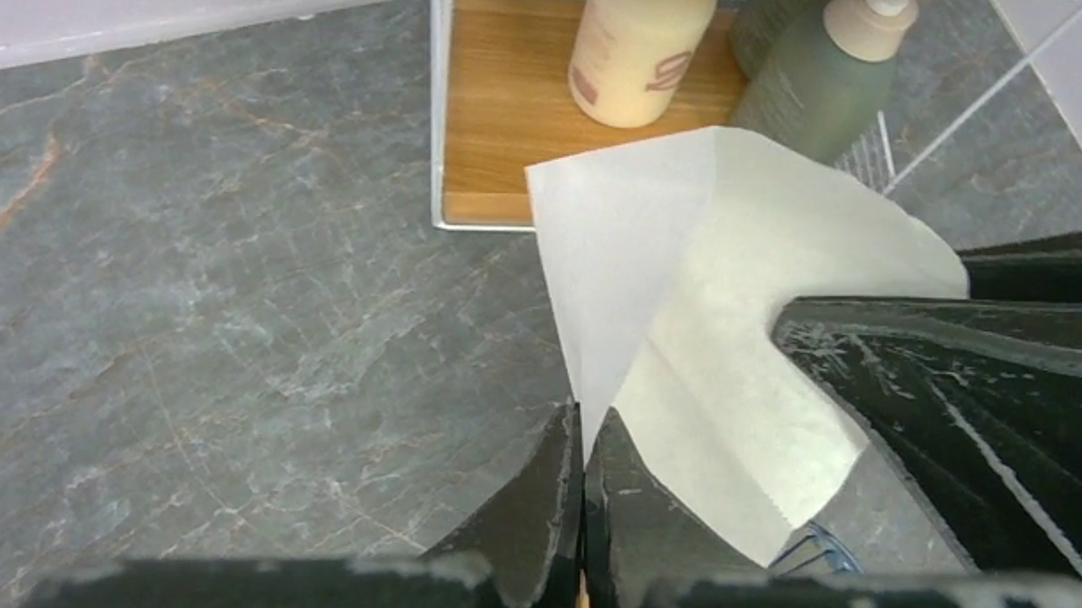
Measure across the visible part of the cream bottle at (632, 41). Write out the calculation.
Actual span ~ 7.3 cm
Opposite edges: (581, 27), (690, 58)
Apparent span = sqrt((690 - 581)**2 + (58 - 27)**2) = 113 px
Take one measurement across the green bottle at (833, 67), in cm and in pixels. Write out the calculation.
Actual span ~ 7.4 cm
Opposite edges: (779, 37), (886, 96)
Apparent span = sqrt((886 - 779)**2 + (96 - 37)**2) = 122 px
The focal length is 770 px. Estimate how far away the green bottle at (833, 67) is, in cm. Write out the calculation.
Distance = focal length * actual span / apparent span = 770 * 7.4 / 122 = 46.7 cm
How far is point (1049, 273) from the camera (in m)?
0.145
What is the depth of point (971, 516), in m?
0.149
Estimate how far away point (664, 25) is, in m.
0.455
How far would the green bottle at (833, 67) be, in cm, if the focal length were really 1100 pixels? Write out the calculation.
Distance = focal length * actual span / apparent span = 1100 * 7.4 / 122 = 66.7 cm
